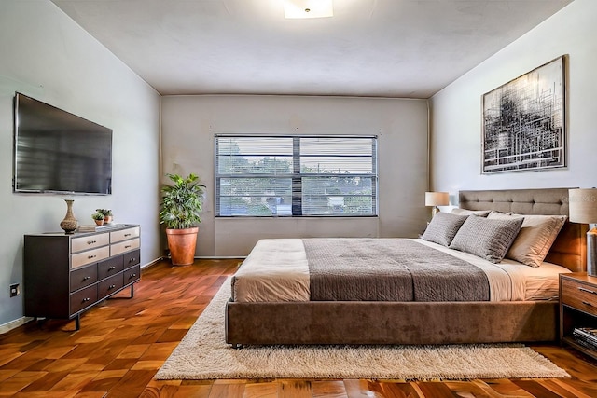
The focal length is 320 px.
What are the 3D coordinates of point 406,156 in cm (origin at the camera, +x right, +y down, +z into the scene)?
(191, -76, 573)

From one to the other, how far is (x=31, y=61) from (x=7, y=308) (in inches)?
79.8

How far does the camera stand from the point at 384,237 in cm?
572

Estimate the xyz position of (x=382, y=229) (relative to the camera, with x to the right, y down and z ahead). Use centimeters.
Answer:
(149, 54, 572)

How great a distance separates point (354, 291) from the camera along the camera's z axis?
2.23 meters

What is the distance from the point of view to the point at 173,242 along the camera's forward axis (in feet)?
16.5

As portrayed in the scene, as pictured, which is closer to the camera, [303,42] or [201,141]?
[303,42]

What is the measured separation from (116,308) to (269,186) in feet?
10.1

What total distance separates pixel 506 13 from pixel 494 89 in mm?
1016

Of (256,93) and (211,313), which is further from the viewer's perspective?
(256,93)

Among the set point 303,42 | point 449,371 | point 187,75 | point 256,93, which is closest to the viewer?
point 449,371

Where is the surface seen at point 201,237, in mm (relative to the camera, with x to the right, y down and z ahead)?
(-1663, 659, 5566)

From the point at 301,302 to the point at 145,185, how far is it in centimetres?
374

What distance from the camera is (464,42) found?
364 cm

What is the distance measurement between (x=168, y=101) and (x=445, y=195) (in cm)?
474

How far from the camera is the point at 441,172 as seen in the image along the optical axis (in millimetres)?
5238

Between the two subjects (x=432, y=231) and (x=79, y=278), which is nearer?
(x=79, y=278)

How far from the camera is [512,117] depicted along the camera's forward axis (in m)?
3.56

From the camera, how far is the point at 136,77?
4.64 metres

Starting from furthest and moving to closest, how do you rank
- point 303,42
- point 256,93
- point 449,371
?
1. point 256,93
2. point 303,42
3. point 449,371

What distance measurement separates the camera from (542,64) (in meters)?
3.14

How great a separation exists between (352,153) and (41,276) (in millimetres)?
4581

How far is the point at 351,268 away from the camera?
238 cm
